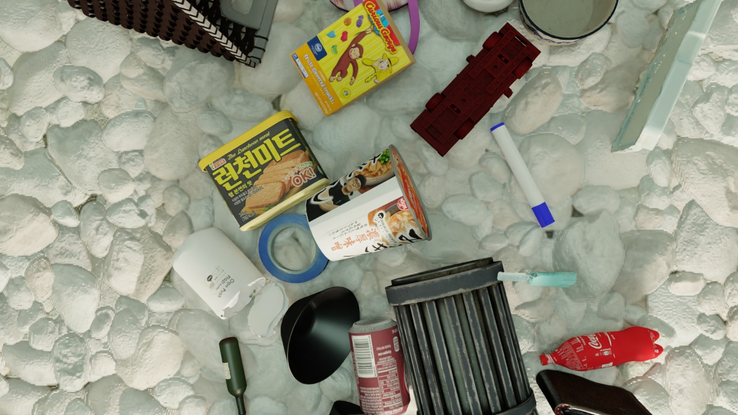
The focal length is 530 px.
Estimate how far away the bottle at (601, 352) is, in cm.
64.7
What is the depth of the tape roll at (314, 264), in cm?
69.3
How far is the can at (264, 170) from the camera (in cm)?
67.2
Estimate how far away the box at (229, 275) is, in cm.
66.9
